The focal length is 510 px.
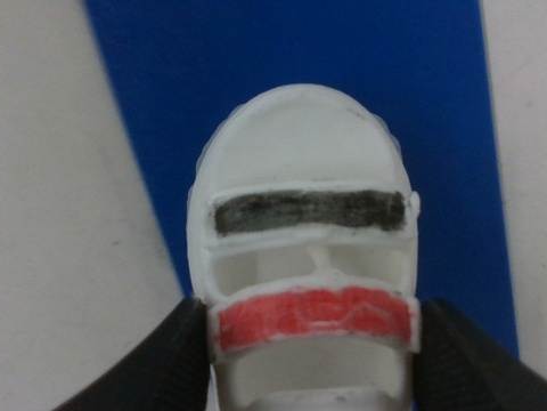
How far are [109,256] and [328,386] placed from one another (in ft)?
0.27

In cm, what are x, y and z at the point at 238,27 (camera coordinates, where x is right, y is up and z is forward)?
(-0.9, 4.6, 13.4)

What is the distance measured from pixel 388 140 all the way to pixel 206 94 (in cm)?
5.4

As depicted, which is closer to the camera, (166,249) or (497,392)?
(497,392)

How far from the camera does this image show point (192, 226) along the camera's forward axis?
0.12 m

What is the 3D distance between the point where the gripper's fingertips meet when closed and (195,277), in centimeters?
3.1

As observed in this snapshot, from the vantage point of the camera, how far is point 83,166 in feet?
0.47

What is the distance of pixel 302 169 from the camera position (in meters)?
0.10

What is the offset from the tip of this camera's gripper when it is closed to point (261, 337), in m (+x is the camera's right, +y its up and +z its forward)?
(-0.011, 0.007, -0.023)

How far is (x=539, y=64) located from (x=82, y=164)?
0.422ft

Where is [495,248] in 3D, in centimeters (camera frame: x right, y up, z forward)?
(6.9, -1.3, 15.9)

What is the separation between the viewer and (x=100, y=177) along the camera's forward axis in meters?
0.14

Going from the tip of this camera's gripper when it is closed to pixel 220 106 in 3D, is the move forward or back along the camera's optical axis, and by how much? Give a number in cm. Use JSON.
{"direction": "forward", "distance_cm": 2.1}

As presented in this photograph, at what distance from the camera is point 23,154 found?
0.462 ft

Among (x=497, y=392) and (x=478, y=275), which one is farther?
(x=478, y=275)

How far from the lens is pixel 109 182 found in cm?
14.5

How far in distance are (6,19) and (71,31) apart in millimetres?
16

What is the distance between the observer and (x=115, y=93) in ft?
0.45

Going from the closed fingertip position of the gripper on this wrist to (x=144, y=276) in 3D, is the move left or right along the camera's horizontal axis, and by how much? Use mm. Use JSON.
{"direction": "left", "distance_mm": 47}

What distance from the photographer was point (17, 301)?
15.4 cm

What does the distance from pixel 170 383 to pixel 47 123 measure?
0.09 m

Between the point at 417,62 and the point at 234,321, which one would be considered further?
the point at 417,62

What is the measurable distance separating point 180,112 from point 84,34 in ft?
0.10

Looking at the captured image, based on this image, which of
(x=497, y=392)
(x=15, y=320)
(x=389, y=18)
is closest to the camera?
(x=497, y=392)

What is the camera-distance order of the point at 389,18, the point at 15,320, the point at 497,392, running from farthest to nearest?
the point at 15,320
the point at 389,18
the point at 497,392

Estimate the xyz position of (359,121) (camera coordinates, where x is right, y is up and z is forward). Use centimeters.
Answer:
(1.8, 1.8, 10.9)

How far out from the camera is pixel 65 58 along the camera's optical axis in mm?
134
